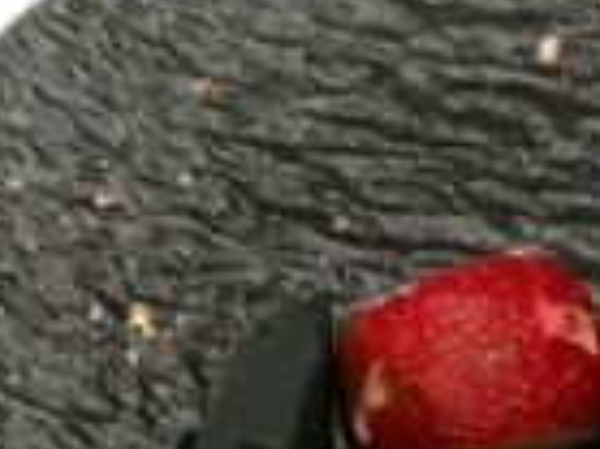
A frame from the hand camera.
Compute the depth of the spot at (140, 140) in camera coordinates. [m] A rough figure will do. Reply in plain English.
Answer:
The spot at (140, 140) is at a depth of 0.17m.
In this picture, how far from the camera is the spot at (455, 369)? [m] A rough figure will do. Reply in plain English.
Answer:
Seen from the camera, the spot at (455, 369) lies at a depth of 0.09m.
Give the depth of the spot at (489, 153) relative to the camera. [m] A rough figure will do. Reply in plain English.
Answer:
The distance between the lens and the spot at (489, 153) is 0.15m.
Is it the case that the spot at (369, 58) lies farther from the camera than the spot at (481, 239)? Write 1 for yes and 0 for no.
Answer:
1
